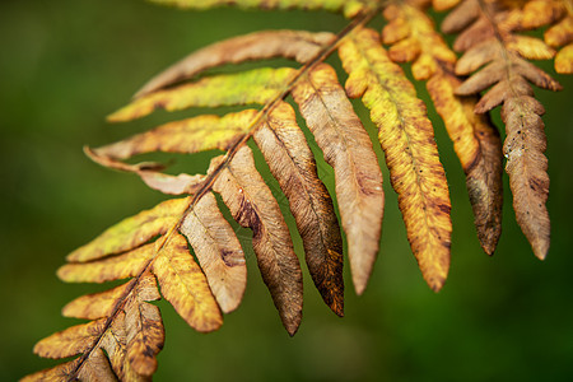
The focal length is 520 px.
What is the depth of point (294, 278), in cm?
5.7
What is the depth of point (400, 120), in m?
0.061
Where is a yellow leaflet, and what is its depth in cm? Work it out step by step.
Pixel: (405, 149)
Opposite edges: (362, 29), (446, 276)
Apparent size = √((446 − 362)² + (276 − 29)²) = 261 px
Actual size ≈ 3.0 cm
Distance = focal length × actual size ÷ apparent size = 520 × 3.0 ÷ 261 = 6.0 cm
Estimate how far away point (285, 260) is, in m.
0.058
